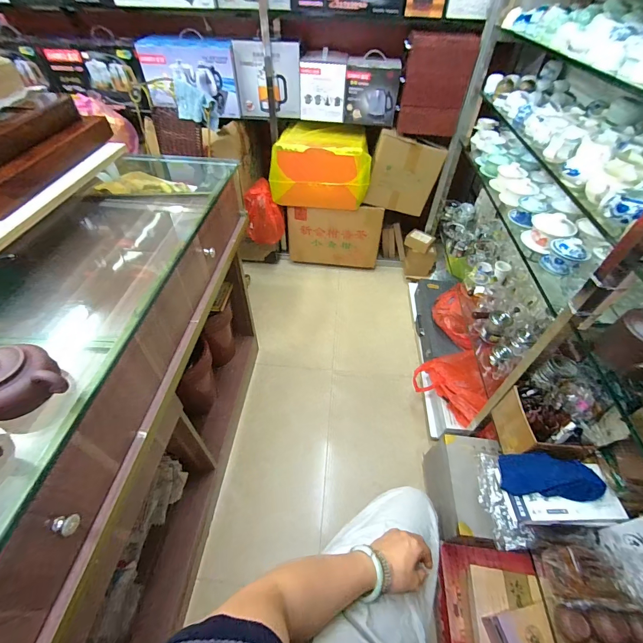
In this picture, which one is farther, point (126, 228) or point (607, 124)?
point (126, 228)

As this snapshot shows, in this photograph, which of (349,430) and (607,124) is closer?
(607,124)

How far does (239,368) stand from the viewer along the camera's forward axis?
1.352m

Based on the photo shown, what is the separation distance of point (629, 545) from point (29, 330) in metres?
1.401

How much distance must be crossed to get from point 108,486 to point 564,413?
0.942 m

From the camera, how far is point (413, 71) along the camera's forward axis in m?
1.323

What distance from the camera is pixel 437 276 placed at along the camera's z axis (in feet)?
5.797

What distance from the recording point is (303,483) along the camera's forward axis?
1195 millimetres

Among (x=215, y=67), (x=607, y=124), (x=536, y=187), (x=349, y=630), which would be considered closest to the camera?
(x=349, y=630)

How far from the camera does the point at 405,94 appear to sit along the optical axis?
4.535ft

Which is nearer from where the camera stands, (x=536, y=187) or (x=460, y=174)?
(x=536, y=187)

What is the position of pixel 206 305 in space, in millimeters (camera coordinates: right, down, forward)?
(-272, -38, 765)

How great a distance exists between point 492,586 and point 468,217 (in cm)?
138.9

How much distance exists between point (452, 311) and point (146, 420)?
1.164 m

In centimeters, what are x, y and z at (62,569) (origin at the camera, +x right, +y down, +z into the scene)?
(-33.5, 32.1, 41.9)

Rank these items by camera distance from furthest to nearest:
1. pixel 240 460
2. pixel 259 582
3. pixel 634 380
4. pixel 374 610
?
pixel 240 460 → pixel 634 380 → pixel 374 610 → pixel 259 582

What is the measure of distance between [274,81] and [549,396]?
1.573 metres

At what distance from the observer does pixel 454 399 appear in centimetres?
119.1

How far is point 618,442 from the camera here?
0.708m

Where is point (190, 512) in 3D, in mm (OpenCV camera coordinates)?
(-396, 580, 983)

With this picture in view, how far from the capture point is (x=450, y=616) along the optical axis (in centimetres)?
84.5

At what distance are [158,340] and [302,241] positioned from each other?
4.377 feet

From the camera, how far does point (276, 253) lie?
2.030 m
